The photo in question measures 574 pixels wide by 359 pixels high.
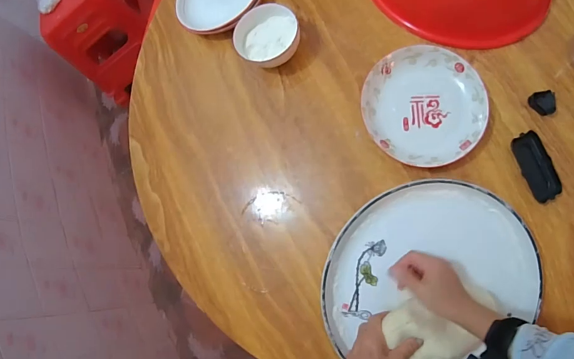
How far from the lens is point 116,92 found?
66.92 inches

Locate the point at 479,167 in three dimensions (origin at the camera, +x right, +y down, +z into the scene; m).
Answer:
(0.307, -0.019, 0.564)

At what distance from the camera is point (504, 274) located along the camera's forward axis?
1.677 feet

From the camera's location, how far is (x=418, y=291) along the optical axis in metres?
0.469

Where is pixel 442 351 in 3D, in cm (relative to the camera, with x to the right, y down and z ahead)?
(20.8, 23.6, 45.9)

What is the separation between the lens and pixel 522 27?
0.560 m

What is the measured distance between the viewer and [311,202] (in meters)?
0.620

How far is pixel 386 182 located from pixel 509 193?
20.6 cm

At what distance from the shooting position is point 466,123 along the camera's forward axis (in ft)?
1.860

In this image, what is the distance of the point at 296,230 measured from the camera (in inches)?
24.44

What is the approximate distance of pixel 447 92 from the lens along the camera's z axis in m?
0.584

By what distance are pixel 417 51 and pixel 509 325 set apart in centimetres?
44.1

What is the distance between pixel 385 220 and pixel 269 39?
36.6 centimetres

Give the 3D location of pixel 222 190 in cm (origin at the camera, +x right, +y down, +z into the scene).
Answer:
(-11.3, 1.8, 66.6)

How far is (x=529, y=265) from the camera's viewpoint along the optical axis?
0.488m

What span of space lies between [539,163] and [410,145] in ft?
0.715
